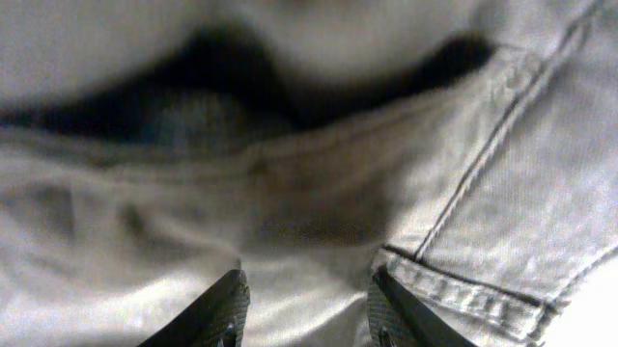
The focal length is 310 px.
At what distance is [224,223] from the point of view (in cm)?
11.5

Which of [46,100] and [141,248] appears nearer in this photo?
[46,100]

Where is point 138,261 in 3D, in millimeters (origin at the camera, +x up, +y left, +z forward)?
(-37, 69, 128)

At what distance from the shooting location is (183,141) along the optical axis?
10.4cm

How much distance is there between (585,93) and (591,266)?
55 millimetres

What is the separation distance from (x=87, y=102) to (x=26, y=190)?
52 millimetres

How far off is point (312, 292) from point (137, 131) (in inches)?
3.34

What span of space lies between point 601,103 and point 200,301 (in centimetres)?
10.7

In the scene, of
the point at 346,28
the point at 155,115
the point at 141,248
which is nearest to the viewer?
the point at 346,28

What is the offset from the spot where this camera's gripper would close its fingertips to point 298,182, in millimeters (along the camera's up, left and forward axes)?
(31, 2, 9)

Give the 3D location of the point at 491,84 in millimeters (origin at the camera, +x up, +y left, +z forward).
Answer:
(23, -49, 82)

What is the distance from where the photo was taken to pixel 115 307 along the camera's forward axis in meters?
0.144

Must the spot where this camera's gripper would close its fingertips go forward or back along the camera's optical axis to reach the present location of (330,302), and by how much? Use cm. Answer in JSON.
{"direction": "forward", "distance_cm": 2.5}

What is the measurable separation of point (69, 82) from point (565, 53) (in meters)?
0.142

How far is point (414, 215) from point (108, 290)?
0.134m

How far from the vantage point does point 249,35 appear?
0.281 feet

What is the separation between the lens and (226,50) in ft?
0.292

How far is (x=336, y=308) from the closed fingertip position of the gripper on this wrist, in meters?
0.034

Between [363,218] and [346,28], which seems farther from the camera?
[363,218]

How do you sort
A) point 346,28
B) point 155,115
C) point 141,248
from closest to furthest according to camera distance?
1. point 346,28
2. point 155,115
3. point 141,248

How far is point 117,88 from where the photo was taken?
0.327 feet

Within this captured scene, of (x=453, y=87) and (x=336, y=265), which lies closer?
(x=453, y=87)

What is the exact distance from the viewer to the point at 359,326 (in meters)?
0.123

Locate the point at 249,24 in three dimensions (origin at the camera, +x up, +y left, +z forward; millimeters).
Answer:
(40, 15, 84)

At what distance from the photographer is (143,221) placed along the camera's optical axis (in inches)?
4.72

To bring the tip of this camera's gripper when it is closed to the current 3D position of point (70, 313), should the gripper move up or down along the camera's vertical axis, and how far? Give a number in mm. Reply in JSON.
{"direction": "down", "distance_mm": 33}

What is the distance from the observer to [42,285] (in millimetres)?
142
